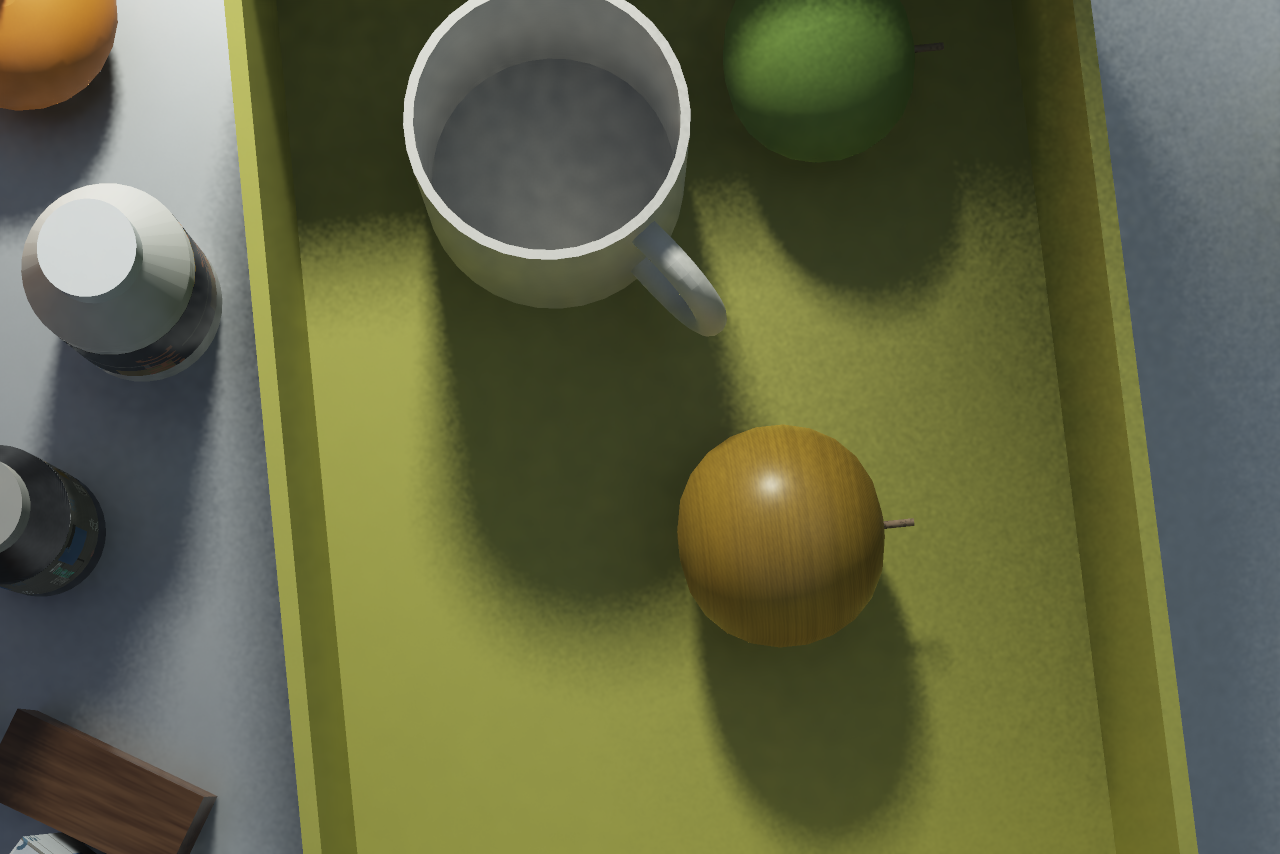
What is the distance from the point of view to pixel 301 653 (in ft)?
2.918

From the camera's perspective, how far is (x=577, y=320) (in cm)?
101.9

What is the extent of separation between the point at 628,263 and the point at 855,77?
3.70 inches

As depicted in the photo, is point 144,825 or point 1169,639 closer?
point 1169,639

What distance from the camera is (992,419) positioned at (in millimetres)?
1016

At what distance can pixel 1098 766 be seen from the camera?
1.004m

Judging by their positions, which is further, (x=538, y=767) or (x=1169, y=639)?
(x=538, y=767)

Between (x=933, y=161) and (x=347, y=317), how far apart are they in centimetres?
20.5

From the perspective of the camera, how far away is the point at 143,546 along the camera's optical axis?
3.323 feet

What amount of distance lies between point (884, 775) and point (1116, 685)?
0.087m

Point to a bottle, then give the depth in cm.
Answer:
(121, 282), 91.1 cm

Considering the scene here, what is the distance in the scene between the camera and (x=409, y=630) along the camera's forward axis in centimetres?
100.7

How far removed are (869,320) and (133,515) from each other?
0.839 ft

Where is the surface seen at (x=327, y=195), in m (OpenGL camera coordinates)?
(-0.106, 0.078, -1.024)

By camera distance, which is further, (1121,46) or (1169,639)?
(1121,46)

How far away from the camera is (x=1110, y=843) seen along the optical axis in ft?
3.283

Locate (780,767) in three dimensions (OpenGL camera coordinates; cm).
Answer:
(4.7, -11.3, -100.3)

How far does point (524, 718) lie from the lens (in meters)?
1.004
